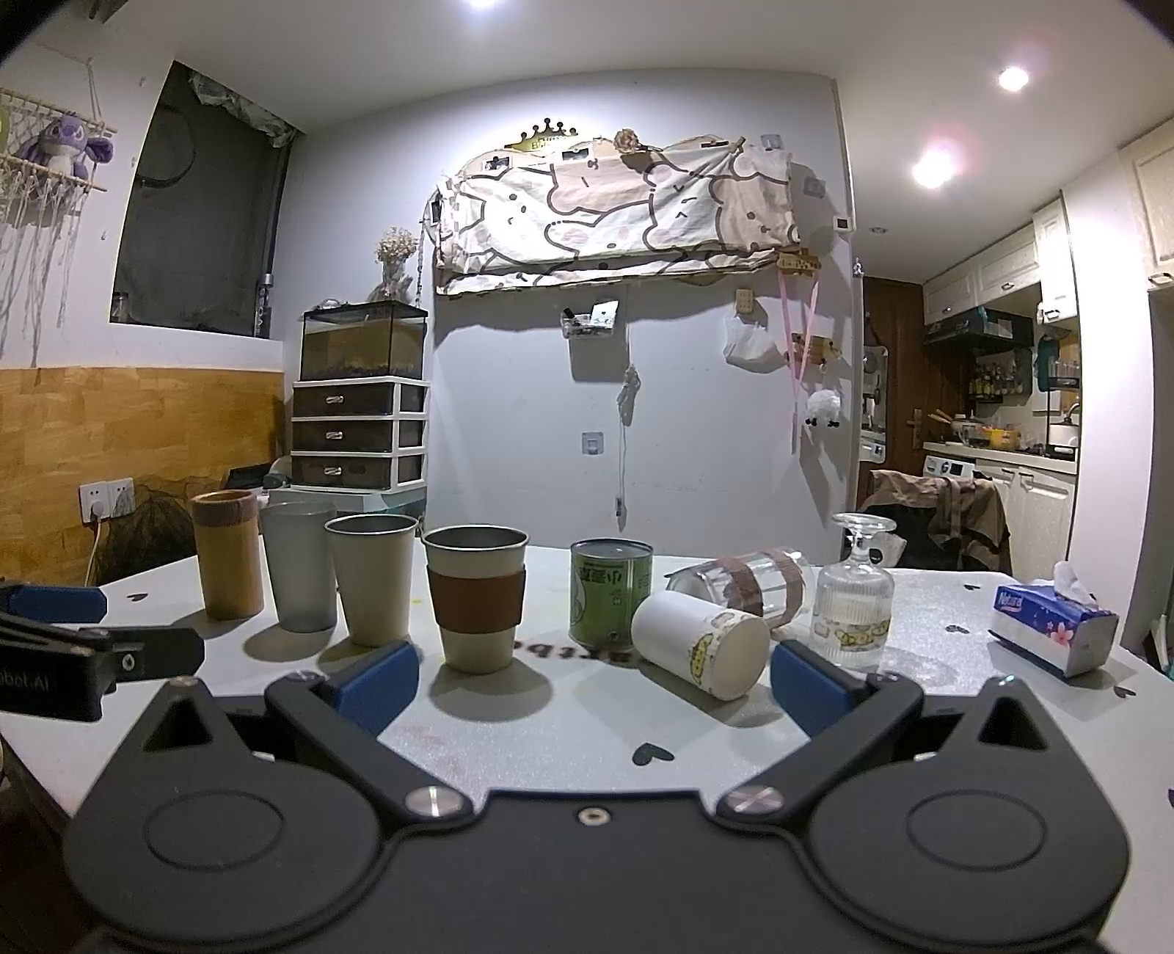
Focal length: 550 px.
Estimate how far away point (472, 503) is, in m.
1.44
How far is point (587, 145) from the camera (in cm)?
121.6
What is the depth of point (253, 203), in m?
1.28
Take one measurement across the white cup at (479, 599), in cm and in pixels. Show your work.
Real size ≈ 6.4 cm
Opposite edges: (432, 595), (519, 603)
Size in the image = √((519 - 432)² + (603 - 595)²) = 87 px
